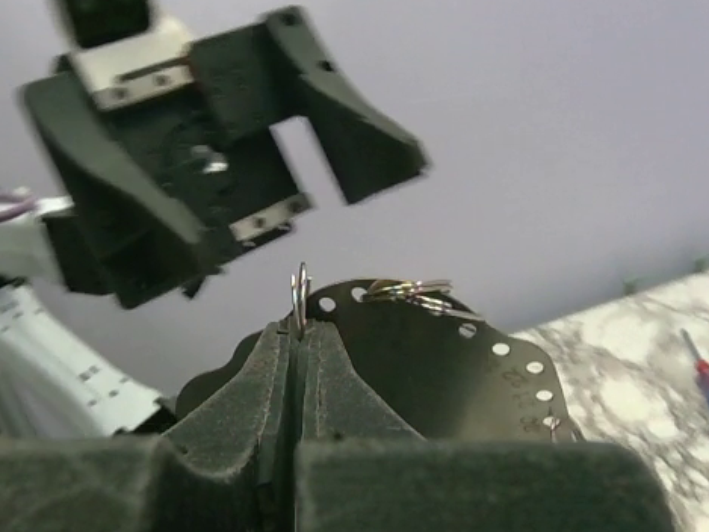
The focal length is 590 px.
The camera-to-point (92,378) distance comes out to 49.0 centimeters.
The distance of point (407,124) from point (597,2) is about 28.1 centimeters.
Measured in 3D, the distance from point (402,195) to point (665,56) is 38.5 centimeters.
